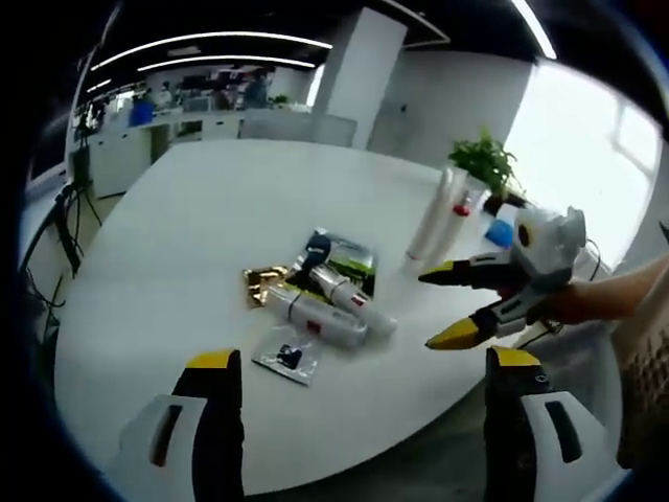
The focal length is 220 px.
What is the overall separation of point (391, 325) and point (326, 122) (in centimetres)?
187.6

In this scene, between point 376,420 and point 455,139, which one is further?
point 455,139

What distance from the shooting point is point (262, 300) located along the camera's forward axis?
243 mm

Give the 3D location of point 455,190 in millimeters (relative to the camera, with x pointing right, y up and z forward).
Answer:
(142, 96, 290)

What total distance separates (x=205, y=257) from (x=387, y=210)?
1.410 ft

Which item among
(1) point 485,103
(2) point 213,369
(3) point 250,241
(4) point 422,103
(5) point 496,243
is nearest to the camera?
(2) point 213,369

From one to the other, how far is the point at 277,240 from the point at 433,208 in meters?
0.243

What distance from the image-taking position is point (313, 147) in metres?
0.951

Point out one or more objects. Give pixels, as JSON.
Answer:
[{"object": "white round worktop", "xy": [157, 282]}]

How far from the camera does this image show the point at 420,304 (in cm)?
31.4

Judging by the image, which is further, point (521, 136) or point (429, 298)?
point (521, 136)

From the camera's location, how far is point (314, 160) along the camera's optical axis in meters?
0.766

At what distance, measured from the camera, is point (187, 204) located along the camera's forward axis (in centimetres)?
34.6

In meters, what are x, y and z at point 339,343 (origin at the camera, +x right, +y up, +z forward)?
(-0.019, -0.093, 0.225)

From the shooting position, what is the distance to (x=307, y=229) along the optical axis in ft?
1.268

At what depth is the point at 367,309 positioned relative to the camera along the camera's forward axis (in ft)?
0.793

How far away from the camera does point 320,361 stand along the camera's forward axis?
0.207 m

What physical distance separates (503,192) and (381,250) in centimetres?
85.4
